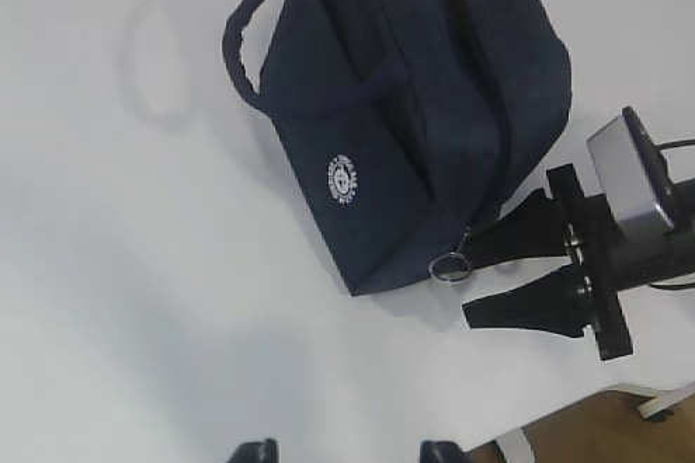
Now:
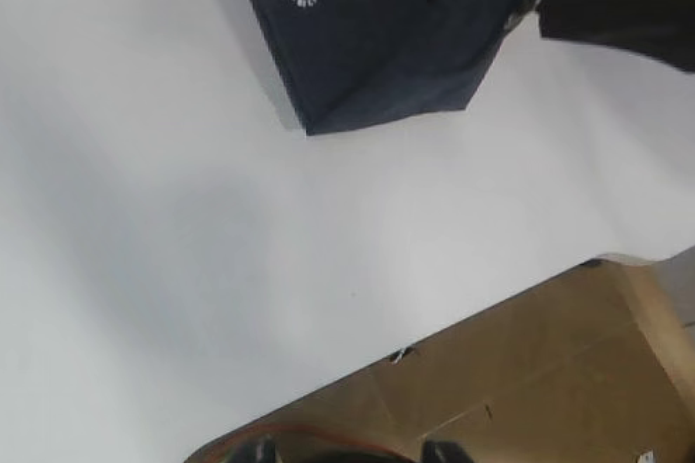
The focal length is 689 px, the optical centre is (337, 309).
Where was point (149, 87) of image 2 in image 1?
[228, 266]
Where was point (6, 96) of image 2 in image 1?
[122, 277]
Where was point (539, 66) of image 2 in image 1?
hidden
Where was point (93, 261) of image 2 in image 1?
[179, 399]
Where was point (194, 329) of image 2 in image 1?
hidden
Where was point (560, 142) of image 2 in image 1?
hidden
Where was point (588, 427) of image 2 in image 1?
out of view
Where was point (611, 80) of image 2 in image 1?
hidden
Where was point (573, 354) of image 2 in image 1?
out of view
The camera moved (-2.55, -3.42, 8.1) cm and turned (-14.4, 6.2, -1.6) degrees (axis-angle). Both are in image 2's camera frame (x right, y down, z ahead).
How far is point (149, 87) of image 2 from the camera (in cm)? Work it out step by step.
Match in image 1: (228, 266)
Lens distortion: small
Without the rotation = (228, 266) rotated by (14.4, -6.2, 1.6) degrees = (146, 78)
Parallax in y = 78 - 87 = -9 px, too small to triangulate
Depth by eye ≈ 41.4 cm
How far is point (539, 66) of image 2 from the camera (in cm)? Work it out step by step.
Match in image 1: hidden, so can't triangulate
Depth by eye ≈ 52.2 cm
